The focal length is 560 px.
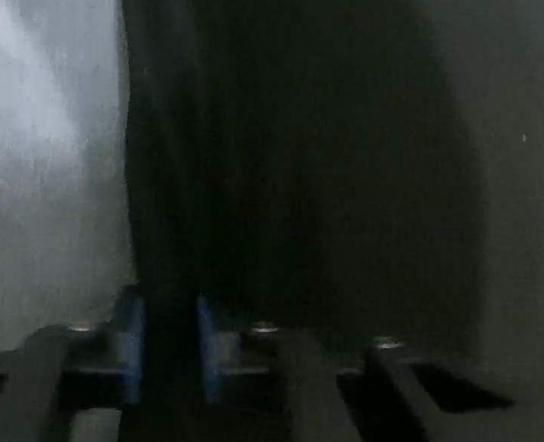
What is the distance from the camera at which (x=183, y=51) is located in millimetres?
176

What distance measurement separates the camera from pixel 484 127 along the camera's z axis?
26.4cm

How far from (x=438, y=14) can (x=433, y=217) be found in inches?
4.08

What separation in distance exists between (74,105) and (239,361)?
3.83 inches

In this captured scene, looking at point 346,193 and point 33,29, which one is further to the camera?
point 346,193

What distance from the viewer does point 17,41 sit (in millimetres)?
148

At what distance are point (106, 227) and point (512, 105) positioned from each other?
23.2 cm

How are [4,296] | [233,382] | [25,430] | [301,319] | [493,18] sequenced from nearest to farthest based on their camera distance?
1. [25,430]
2. [233,382]
3. [4,296]
4. [301,319]
5. [493,18]

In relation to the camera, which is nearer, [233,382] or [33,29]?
[233,382]

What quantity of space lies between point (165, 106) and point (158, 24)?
29 millimetres

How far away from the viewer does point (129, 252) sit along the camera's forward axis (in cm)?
16.0

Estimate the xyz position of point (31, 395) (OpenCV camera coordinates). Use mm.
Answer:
(-34, 26, 73)

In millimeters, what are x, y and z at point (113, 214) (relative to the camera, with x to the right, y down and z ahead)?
(-46, -2, 159)

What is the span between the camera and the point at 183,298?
0.526 ft

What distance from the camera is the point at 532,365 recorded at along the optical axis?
269 mm

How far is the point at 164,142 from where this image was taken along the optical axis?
0.554ft

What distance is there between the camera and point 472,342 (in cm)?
23.8

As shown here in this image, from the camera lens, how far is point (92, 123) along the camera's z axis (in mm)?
159

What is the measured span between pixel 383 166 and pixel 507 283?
0.329 feet

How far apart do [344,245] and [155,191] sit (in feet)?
0.236

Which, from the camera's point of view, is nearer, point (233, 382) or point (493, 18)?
point (233, 382)

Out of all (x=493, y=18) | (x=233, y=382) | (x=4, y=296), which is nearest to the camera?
(x=233, y=382)

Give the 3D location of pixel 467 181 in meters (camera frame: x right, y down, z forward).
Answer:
(0.091, -0.017, 0.248)
